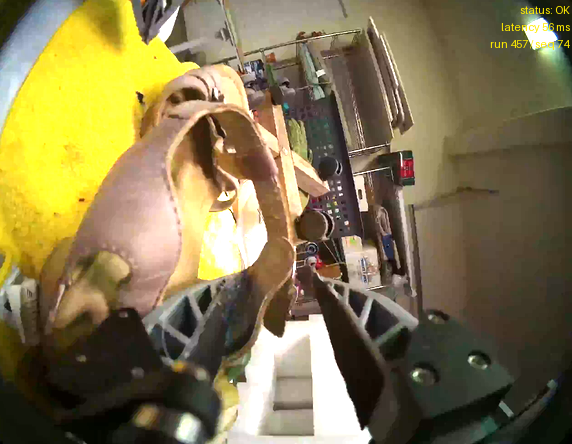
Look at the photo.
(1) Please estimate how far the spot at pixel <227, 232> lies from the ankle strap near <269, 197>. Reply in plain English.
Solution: Taking depth into account, the spot at pixel <227, 232> and the ankle strap near <269, 197> are 0.18 meters apart.
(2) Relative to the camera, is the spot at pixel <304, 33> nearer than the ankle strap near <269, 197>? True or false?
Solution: false
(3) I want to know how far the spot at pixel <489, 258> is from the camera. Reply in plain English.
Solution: By my estimate, the spot at pixel <489, 258> is 2.13 meters from the camera.
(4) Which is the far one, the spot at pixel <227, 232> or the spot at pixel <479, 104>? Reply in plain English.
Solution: Looking at the spot at pixel <227, 232> and the spot at pixel <479, 104>, the one further back is the spot at pixel <479, 104>.
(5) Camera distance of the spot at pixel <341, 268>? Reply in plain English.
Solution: From the viewpoint of this photo, the spot at pixel <341, 268> is 2.22 meters away.
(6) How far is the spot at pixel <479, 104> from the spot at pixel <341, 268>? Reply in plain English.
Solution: A straight line from the spot at pixel <479, 104> to the spot at pixel <341, 268> would be 2.27 meters long.
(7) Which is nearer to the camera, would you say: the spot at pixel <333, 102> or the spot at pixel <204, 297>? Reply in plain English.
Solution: Of the spot at pixel <333, 102> and the spot at pixel <204, 297>, the shallower in depth is the spot at pixel <204, 297>.
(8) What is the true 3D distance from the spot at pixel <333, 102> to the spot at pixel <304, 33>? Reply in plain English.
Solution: The distance separating the spot at pixel <333, 102> and the spot at pixel <304, 33> is roughly 2.46 meters.
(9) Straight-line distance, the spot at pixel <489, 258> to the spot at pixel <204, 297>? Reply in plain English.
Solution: The estimated distance from the spot at pixel <204, 297> to the spot at pixel <489, 258> is 3.09 meters.
